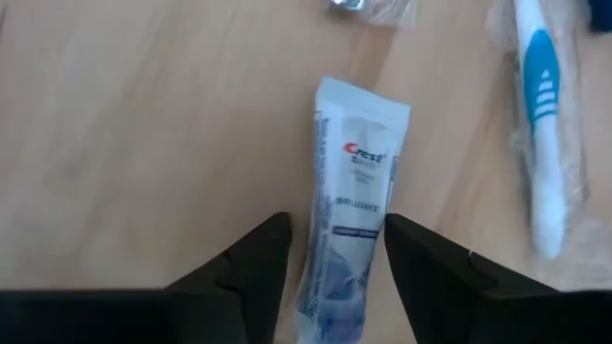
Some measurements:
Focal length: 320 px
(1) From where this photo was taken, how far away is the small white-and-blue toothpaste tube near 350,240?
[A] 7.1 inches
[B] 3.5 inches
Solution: B
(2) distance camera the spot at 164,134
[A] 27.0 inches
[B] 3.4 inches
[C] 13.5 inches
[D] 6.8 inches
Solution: B
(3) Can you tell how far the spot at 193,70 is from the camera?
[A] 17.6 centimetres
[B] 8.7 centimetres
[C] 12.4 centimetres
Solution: B
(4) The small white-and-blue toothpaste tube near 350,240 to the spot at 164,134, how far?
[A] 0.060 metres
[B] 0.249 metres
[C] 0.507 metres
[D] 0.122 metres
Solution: A
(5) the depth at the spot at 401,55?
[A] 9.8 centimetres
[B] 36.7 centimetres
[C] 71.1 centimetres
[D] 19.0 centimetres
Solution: A
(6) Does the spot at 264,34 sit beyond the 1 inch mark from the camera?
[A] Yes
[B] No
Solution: A
